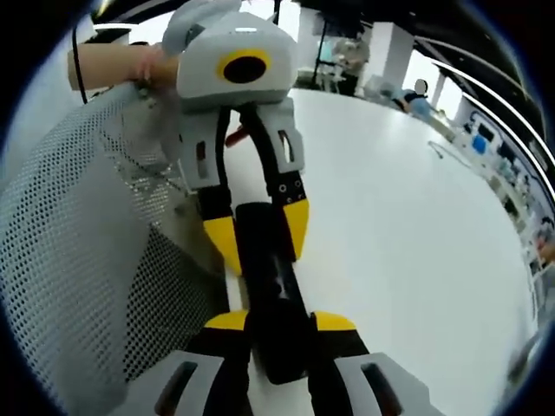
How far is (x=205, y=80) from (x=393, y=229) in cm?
22.5

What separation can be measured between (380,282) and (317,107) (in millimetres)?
478

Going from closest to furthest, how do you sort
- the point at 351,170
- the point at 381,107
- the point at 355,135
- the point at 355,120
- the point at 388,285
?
the point at 388,285 → the point at 351,170 → the point at 355,135 → the point at 355,120 → the point at 381,107

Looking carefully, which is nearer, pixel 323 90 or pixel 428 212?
pixel 428 212

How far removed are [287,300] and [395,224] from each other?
165 mm

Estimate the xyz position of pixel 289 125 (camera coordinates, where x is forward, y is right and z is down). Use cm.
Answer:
(12.3, 0.8, -7.2)

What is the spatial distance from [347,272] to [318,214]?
0.068 meters

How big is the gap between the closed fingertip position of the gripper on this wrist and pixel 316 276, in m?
0.029

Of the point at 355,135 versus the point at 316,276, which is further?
the point at 355,135

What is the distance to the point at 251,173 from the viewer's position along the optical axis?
0.220 metres

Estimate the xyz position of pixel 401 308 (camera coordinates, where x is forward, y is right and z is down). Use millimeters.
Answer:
(128, 113, 81)

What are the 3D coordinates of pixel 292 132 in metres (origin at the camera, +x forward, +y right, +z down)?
(0.125, 0.010, -0.067)

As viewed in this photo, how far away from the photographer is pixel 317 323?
86mm

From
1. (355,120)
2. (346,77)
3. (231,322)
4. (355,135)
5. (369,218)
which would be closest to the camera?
(231,322)

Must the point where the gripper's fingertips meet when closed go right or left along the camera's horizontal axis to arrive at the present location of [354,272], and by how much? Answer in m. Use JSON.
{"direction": "right", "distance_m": 0.056}

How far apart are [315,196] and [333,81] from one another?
223.2 cm

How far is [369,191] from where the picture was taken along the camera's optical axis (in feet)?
0.723

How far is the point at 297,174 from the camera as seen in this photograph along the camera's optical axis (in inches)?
5.06

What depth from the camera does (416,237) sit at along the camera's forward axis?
0.180 metres

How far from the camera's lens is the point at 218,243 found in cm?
12.0

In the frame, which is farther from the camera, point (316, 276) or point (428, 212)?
point (428, 212)

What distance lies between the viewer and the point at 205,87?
0.253 feet

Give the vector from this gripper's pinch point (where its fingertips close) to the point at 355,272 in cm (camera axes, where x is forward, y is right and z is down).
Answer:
(2.3, 5.8, -1.0)

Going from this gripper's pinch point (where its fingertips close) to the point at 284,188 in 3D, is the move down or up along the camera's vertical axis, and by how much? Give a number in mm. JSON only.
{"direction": "up", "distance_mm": 79}

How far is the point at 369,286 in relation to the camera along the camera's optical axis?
0.467 feet

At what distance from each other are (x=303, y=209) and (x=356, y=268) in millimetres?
77

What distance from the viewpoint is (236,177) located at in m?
0.213
